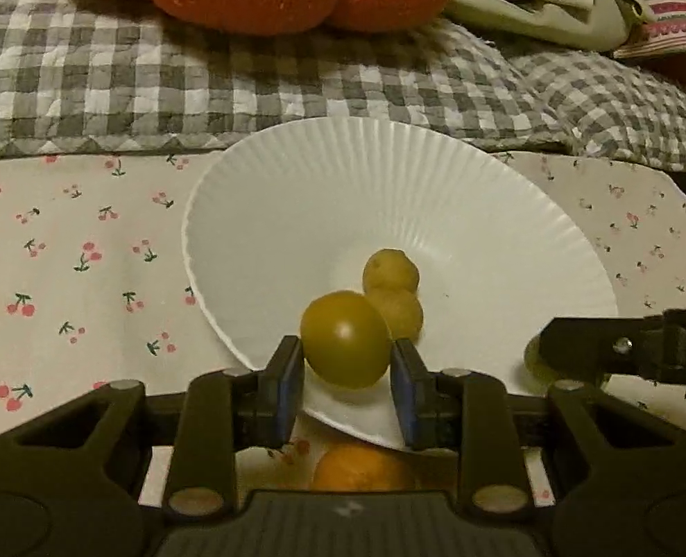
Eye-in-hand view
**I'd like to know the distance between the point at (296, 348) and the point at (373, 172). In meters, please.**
About 0.174 m

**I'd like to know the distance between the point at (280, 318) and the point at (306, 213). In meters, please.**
About 0.075 m

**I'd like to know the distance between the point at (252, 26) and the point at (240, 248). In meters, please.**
About 0.157 m

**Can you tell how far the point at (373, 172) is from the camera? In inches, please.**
About 11.7 in

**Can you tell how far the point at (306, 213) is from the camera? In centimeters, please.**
About 26.8 cm

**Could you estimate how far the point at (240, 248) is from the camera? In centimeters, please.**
About 22.6 cm

